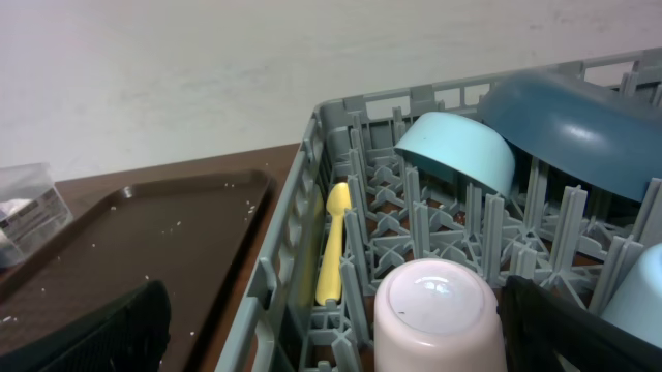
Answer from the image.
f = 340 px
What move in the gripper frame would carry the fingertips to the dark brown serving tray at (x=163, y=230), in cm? left: 22.3 / down: 17.3 / forward: 31.0
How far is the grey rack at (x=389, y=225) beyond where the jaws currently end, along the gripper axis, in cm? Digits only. 23.0
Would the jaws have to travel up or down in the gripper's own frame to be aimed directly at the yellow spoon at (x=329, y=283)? down
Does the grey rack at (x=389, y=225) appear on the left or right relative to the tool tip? right
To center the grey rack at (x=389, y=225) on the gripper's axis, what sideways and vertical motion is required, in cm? right: 6.3 / down: 11.4
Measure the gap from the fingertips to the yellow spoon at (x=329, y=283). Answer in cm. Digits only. 21.8
